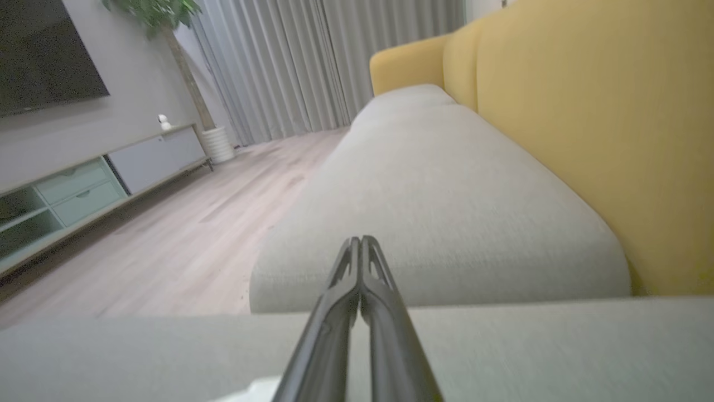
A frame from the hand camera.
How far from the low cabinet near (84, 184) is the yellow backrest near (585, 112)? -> 2432 millimetres
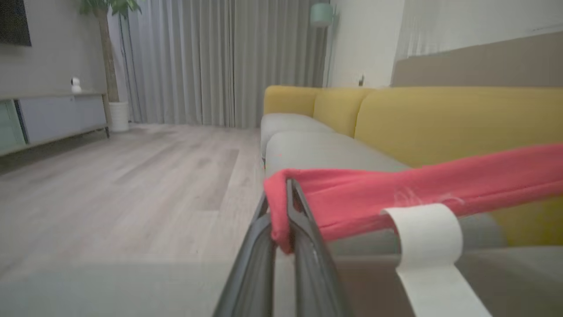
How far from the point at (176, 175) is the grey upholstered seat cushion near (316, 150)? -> 1056 millimetres
